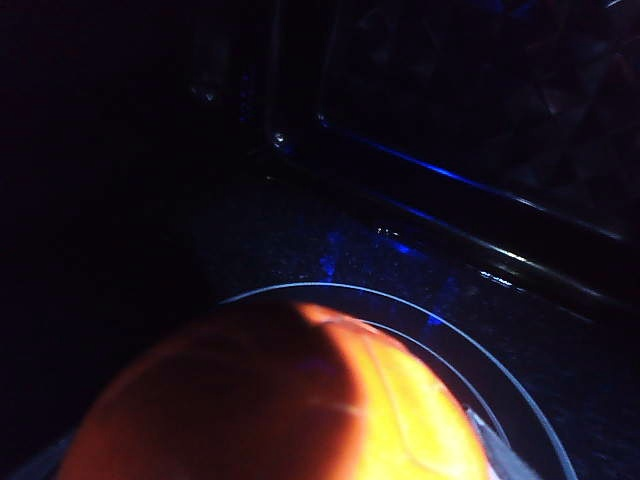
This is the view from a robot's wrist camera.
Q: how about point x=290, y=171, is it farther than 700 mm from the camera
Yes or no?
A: No.
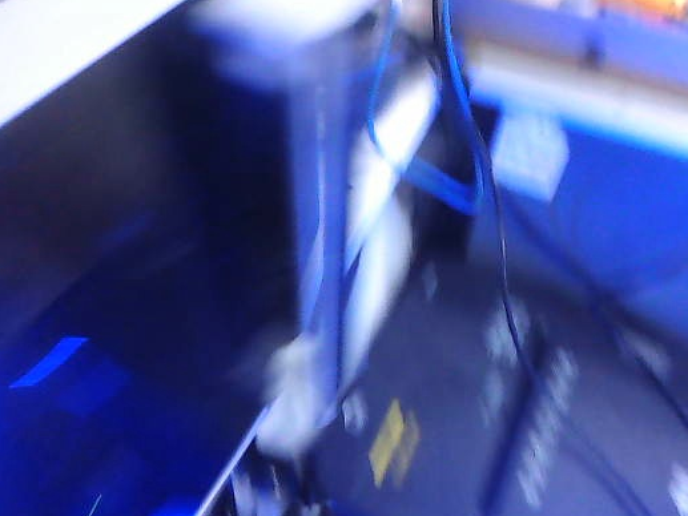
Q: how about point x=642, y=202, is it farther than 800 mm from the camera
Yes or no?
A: No.
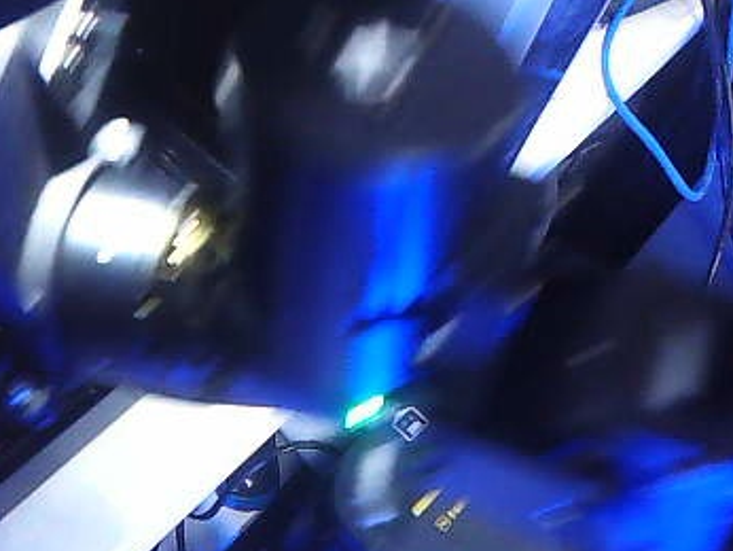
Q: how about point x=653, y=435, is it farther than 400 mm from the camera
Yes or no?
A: No.
